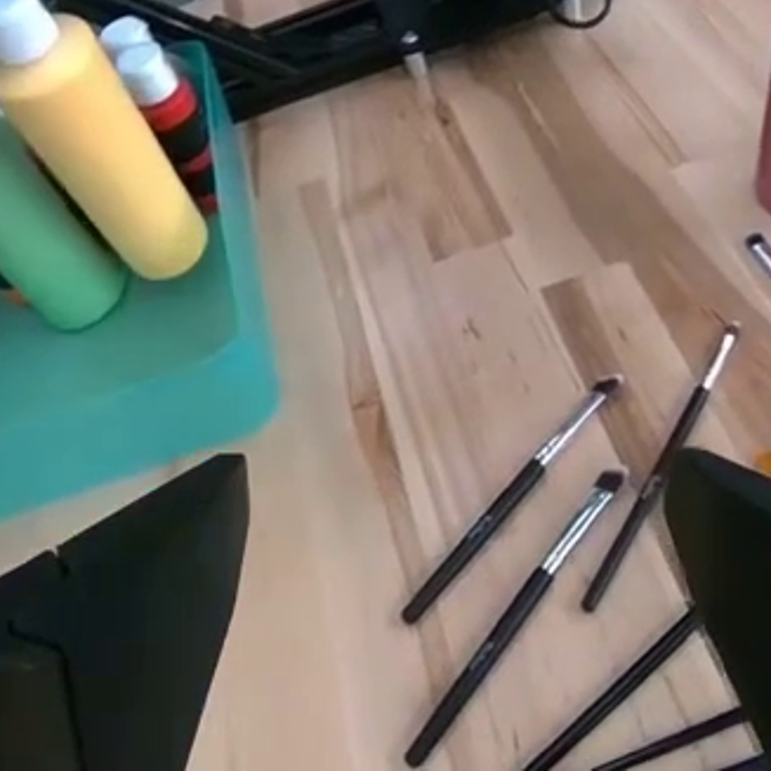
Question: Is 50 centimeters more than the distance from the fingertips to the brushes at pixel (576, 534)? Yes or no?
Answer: Yes.

